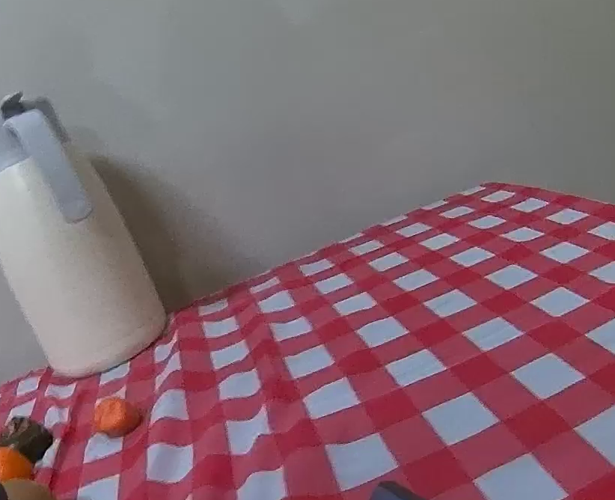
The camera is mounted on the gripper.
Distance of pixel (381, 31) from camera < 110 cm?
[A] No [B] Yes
B

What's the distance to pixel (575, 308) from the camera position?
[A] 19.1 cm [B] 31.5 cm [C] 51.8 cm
B

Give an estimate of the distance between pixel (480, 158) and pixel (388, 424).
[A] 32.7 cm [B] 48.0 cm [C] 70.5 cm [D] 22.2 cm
B

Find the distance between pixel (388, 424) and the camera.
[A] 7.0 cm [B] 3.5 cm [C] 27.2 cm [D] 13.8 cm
C

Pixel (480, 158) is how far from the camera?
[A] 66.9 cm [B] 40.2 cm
A

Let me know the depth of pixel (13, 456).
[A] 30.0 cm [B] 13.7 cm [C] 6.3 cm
A

